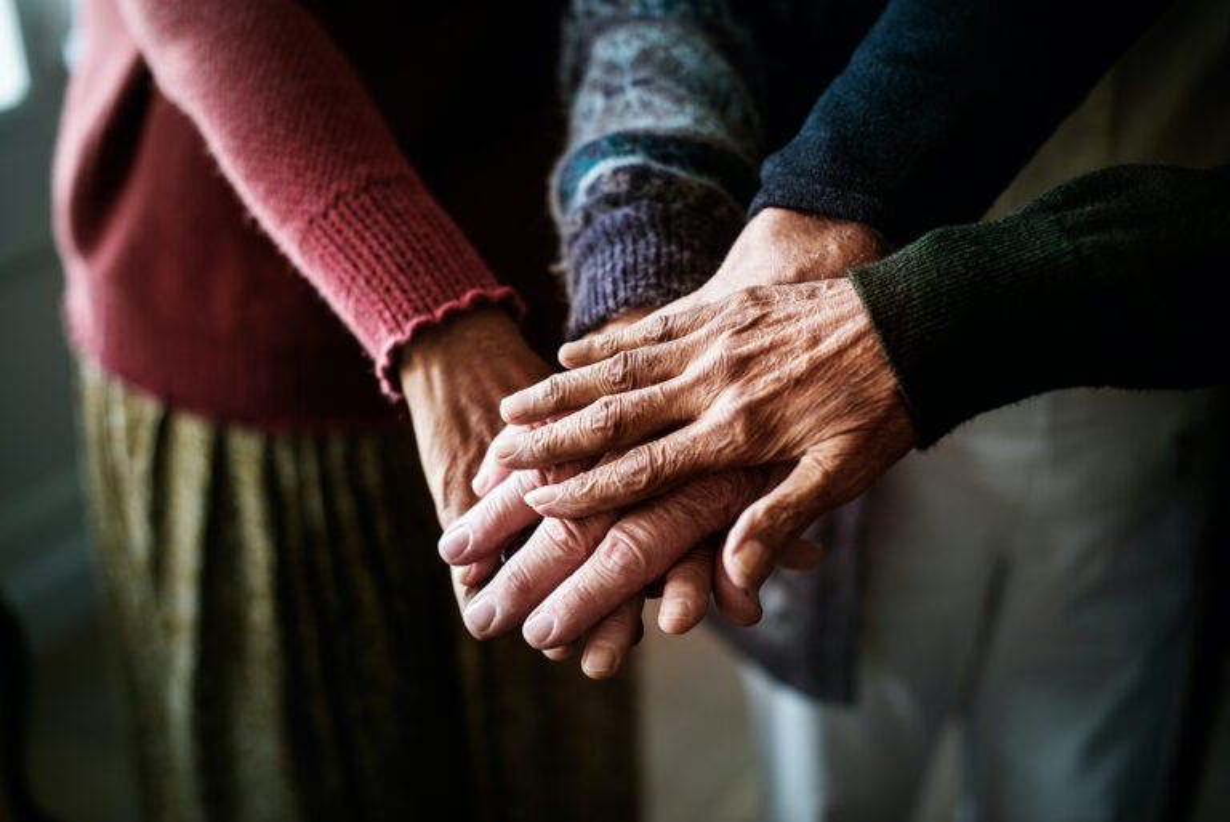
spatial distance the purple knit cuff at (x=644, y=258) to pixel (x=668, y=411) - 8.9 cm
range to the purple knit cuff at (x=644, y=258) - 79.2 cm
range to pixel (x=173, y=345) - 98.4 cm
measured depth of pixel (x=668, y=411) - 73.8 cm
pixel (x=546, y=127) depth (from camera) - 96.5 cm
distance from camera to pixel (x=679, y=282) - 79.9 cm
